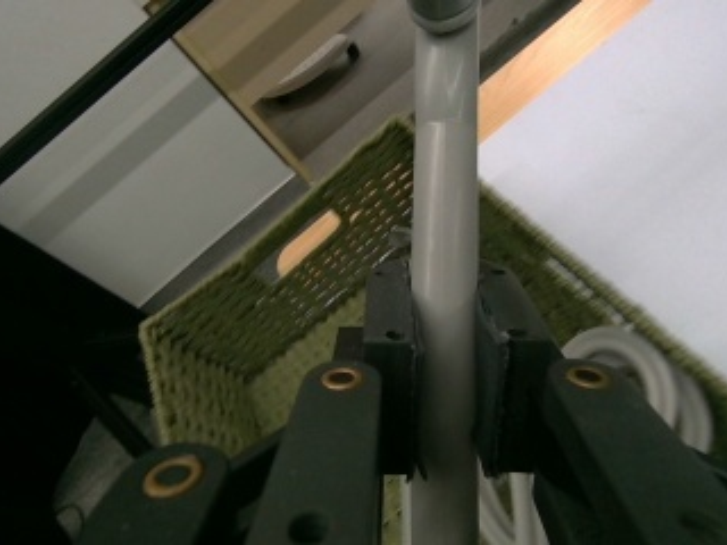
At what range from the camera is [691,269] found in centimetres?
31.9

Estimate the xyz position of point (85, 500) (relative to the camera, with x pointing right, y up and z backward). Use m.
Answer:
(-0.659, -0.542, -1.195)

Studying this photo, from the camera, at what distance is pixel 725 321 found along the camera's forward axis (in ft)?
0.963

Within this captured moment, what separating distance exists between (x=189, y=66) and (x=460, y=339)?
4.434 feet

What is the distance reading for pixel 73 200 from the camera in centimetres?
127.8

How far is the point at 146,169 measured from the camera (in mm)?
1326

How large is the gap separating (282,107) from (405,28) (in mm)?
551

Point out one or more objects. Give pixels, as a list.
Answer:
- hanger (446, 228)

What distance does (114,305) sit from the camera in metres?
1.254

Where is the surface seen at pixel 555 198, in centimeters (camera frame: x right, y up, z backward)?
(16.0, 6.1, -40.1)

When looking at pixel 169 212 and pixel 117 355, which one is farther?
pixel 169 212

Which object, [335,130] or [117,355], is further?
[335,130]

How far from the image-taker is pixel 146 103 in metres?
1.244

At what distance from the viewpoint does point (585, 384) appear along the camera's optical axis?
0.225ft

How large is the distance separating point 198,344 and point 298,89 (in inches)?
67.92

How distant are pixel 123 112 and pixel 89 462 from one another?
34.27 inches

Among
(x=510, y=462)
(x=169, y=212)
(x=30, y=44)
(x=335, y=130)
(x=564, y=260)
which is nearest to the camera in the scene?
(x=510, y=462)

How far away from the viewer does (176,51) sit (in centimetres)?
121.8
